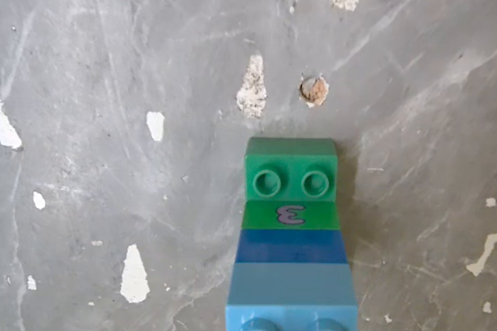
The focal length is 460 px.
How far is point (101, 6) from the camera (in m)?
0.154
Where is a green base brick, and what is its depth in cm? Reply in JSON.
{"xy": [288, 165], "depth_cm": 15.7}
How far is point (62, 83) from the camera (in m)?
0.163
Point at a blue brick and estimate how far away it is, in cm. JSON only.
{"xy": [293, 303], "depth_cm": 11.1}
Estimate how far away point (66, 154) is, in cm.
17.4
